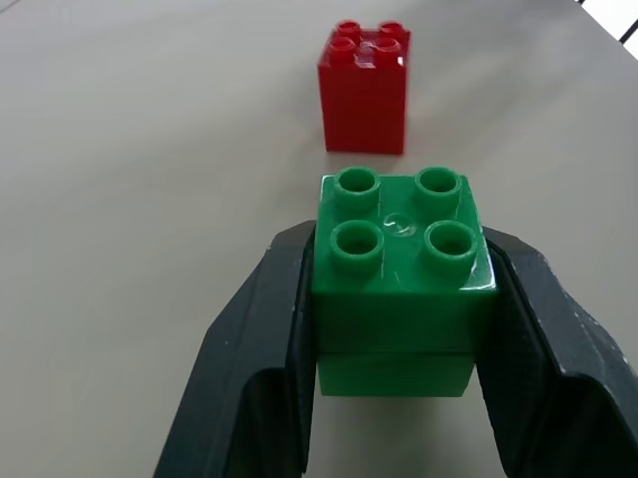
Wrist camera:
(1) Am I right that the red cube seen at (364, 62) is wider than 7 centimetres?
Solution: no
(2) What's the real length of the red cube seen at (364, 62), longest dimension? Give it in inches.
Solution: 2.0 inches
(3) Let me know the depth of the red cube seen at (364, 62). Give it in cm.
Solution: 16.4 centimetres
